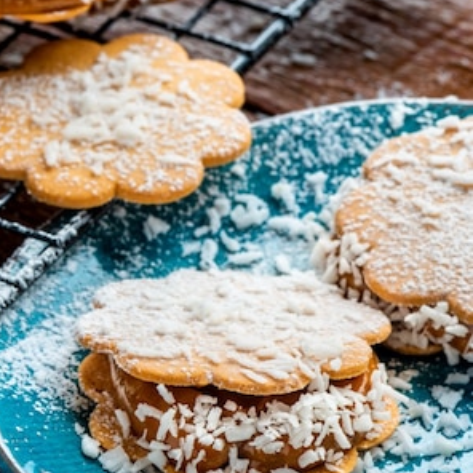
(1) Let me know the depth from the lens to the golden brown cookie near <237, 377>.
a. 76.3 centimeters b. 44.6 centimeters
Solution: b
